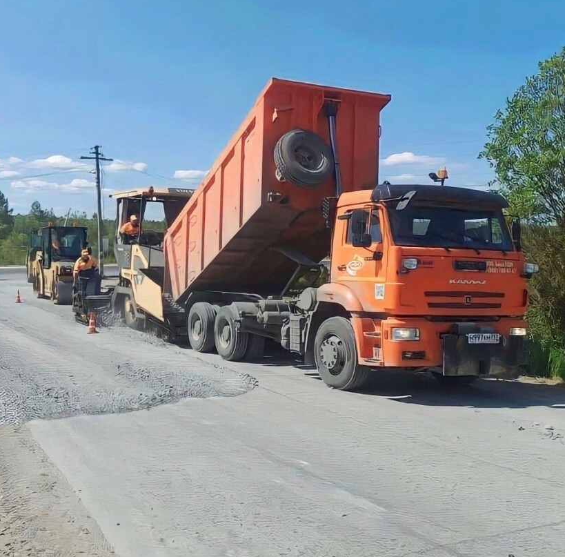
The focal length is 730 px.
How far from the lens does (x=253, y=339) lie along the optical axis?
11.7m

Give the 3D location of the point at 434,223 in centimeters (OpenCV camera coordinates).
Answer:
(184, -67, 877)

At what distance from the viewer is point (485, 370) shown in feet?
28.7

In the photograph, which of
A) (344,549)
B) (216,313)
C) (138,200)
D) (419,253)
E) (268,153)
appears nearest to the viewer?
(344,549)

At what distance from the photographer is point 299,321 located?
10.2m

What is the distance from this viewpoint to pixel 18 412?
760 centimetres

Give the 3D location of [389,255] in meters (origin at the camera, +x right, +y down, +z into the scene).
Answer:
(1.24, -0.27, 8.41)

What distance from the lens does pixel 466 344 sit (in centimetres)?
856

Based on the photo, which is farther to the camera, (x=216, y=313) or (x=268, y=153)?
(x=216, y=313)

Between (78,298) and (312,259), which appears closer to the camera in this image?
(312,259)

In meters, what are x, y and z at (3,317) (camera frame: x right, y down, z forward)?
(-6.75, 0.93, 17.72)

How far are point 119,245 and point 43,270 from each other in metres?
9.95

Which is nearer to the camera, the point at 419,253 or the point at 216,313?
the point at 419,253

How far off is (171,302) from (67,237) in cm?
1213

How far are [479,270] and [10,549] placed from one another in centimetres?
619

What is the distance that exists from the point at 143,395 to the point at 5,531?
3.94 m

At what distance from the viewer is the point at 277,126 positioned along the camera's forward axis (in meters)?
10.1

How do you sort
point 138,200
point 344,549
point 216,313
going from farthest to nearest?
point 138,200, point 216,313, point 344,549

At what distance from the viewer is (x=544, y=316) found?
11.2 metres

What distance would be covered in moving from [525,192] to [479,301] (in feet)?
11.4

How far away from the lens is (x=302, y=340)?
10094mm

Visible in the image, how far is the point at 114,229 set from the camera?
1608cm

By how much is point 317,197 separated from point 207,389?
3183 mm
